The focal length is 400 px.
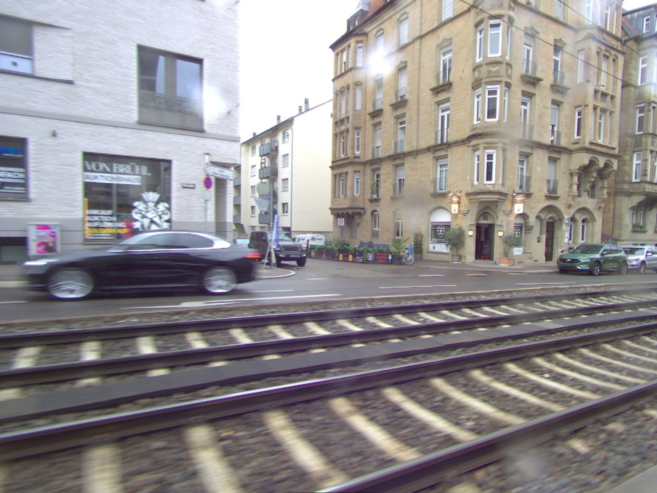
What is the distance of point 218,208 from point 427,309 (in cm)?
1067

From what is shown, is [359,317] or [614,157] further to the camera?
[614,157]

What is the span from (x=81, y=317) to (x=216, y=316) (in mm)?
1947

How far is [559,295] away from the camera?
1095cm

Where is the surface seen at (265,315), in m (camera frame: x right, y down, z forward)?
(-1.07, 1.12, 6.82)

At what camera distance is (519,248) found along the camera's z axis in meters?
25.7

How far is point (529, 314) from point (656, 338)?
1.99 m

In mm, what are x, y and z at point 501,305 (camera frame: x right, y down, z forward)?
(4081, 1324, 9430)

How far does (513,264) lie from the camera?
22819mm

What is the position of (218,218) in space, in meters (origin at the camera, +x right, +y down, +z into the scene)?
(-4.47, -1.08, 16.52)

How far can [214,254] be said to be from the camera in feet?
31.3

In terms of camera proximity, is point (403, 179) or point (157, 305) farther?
point (403, 179)

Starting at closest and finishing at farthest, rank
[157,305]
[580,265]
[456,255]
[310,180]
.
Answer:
1. [157,305]
2. [580,265]
3. [456,255]
4. [310,180]

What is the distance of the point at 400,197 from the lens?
2979cm

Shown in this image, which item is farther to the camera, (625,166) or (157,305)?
(625,166)

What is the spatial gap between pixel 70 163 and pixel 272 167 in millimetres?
37603

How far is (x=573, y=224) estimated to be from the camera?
28609 millimetres

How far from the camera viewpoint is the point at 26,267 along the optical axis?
472 inches

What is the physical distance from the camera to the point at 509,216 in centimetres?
2438

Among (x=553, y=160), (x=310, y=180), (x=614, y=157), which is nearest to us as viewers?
(x=553, y=160)

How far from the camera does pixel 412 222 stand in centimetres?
2880

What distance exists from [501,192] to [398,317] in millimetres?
18748

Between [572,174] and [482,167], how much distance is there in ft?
27.2
